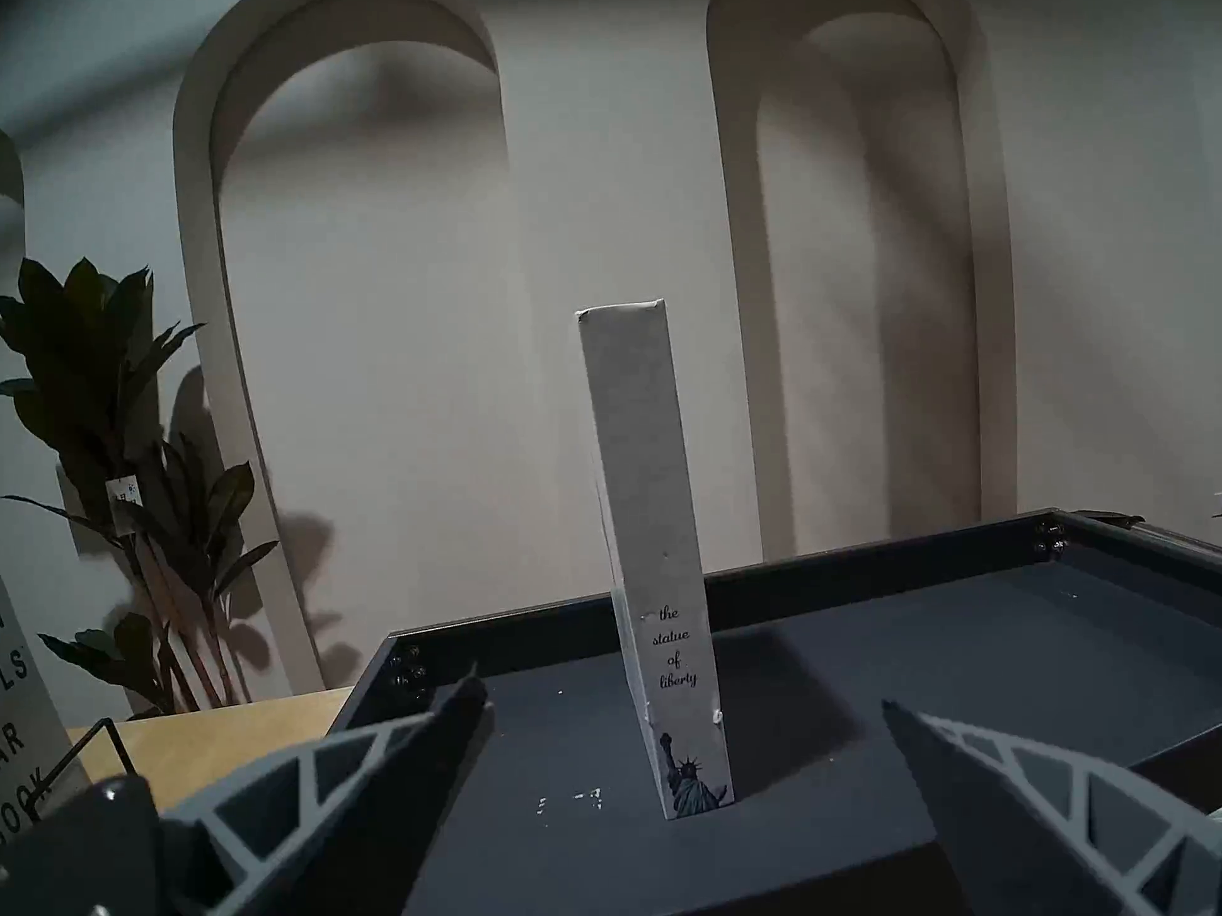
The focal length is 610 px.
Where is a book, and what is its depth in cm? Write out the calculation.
Pixel: (646, 499)
Edges: (611, 566), (699, 554)
Span in pixels = √((699 - 611)² + (566 - 554)²) = 89 px
Actual span ≈ 4.3 cm
Distance = focal length · actual span / span in pixels = 610 · 4.3 / 89 = 29.5 cm
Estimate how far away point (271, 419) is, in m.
1.518
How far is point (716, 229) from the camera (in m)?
1.428
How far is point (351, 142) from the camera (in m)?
1.384
